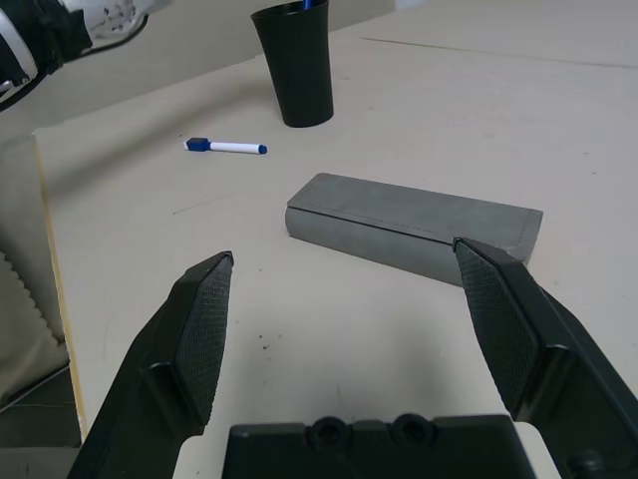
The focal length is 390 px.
Q: is the camera less than 200 millimetres away from the spot at (224, 152)
A: no
Q: which is nearer, the spot at (185, 176) or the spot at (180, 356)
A: The spot at (180, 356) is closer to the camera.
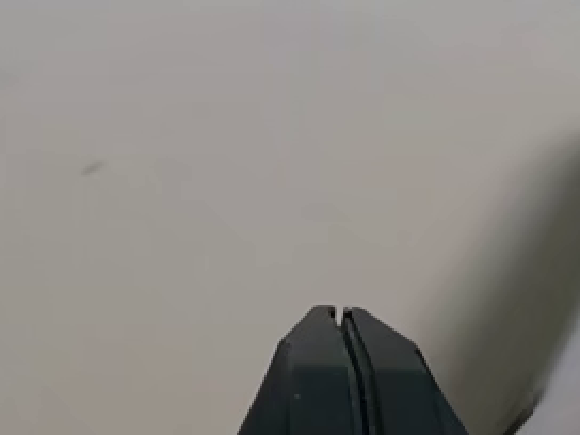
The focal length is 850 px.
Q: is the camera less than 110 millimetres away from the spot at (37, 35)
A: no
Q: which is nearer, the spot at (410, 43) or the spot at (237, 195)
A: The spot at (237, 195) is closer to the camera.
